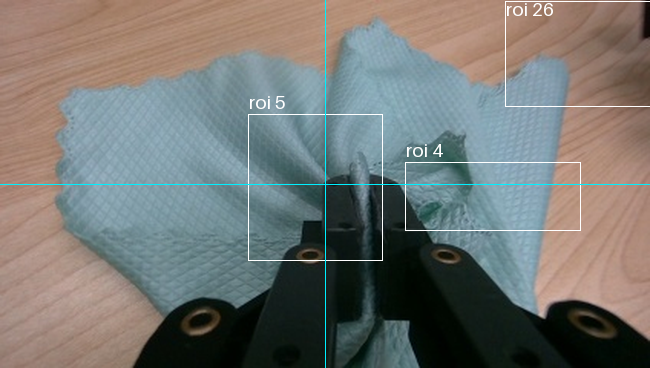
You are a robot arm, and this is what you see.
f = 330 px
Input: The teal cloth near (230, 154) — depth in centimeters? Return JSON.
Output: {"value_cm": 11.4}
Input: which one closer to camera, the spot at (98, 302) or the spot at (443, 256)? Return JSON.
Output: {"value": "spot at (443, 256)"}
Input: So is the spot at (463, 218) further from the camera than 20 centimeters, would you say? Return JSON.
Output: {"value": false}
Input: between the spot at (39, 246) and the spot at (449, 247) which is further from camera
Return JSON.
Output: {"value": "spot at (39, 246)"}
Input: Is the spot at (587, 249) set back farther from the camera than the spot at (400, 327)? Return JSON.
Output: {"value": true}
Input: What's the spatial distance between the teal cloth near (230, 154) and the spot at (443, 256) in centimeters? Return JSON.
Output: {"value_cm": 7.7}
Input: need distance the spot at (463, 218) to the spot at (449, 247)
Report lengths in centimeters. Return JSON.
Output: {"value_cm": 3.6}
